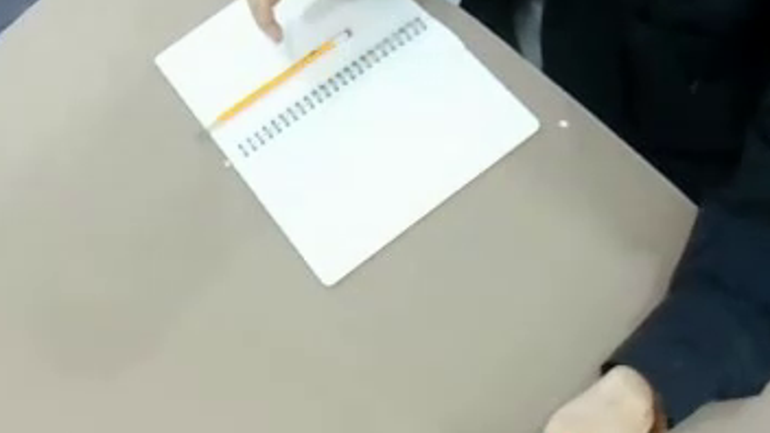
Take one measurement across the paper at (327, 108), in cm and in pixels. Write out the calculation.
Actual size ≈ 20.8 cm
Edge pixels: (241, 174), (440, 24)
Apparent size = √((440 − 241)² + (174 − 24)²) = 249 px
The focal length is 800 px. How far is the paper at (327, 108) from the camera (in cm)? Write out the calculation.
Distance from the camera = focal length × actual size / apparent size = 800 × 20.8 / 249 = 66.8 cm
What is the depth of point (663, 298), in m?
0.549
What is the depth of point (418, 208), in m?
0.597
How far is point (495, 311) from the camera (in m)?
0.565
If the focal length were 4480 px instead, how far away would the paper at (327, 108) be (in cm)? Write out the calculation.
Distance from the camera = focal length × actual size / apparent size = 4480 × 20.8 / 249 = 374.2 cm
